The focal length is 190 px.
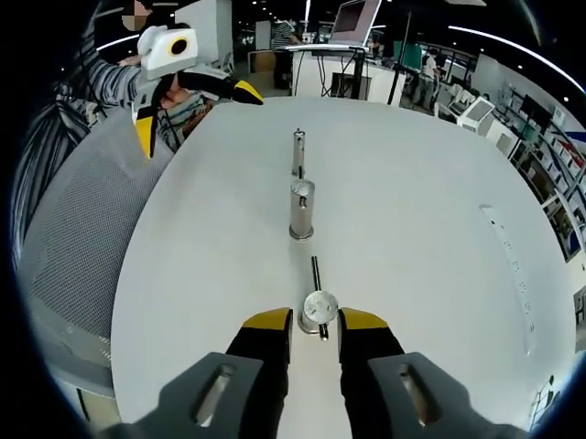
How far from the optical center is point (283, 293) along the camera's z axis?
16.6cm

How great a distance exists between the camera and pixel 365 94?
1636 millimetres

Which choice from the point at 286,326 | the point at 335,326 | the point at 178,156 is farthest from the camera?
the point at 178,156

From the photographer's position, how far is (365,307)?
160 mm

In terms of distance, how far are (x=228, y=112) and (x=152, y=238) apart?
14.60 inches

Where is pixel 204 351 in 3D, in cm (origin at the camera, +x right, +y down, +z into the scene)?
(-8.8, 11.2, 12.6)

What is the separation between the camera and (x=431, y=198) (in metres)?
0.25

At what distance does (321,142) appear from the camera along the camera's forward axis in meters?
0.32

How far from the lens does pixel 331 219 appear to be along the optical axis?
21.8 centimetres

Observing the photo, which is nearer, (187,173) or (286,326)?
(286,326)

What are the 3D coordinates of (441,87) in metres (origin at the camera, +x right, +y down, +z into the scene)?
(2.847, -2.850, 2.478)

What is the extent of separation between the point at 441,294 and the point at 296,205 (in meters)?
0.18

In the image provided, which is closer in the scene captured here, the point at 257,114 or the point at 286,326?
the point at 286,326

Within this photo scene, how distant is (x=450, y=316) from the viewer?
147mm

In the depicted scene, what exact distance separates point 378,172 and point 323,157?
0.09m

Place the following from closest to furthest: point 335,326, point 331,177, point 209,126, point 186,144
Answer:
point 335,326 → point 331,177 → point 186,144 → point 209,126

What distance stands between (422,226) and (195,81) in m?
0.36

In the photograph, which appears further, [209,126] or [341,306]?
[209,126]

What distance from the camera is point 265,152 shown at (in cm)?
29.2

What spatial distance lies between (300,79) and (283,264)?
6.856 ft

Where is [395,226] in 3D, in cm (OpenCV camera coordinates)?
(10.8, 0.3, 21.5)

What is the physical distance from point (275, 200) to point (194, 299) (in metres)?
0.14

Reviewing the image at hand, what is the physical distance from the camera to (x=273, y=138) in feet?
1.05
